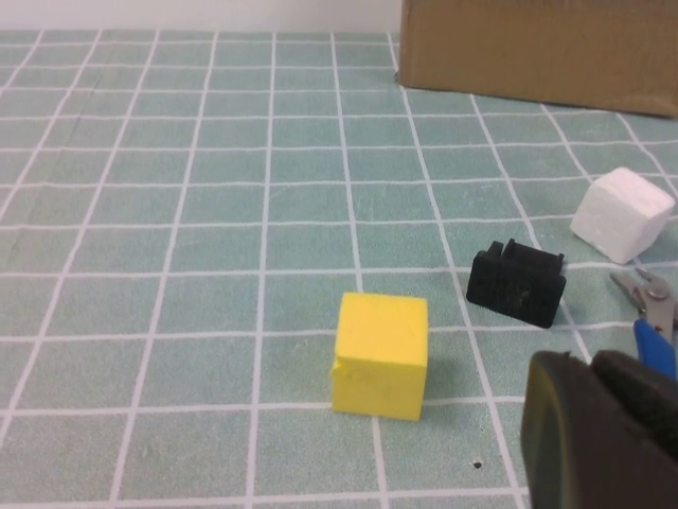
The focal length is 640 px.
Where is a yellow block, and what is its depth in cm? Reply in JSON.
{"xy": [381, 355], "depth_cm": 23.8}
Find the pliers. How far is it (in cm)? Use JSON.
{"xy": [652, 319], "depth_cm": 29.2}
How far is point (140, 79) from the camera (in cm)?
48.6
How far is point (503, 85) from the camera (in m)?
0.458
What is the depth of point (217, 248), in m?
0.337
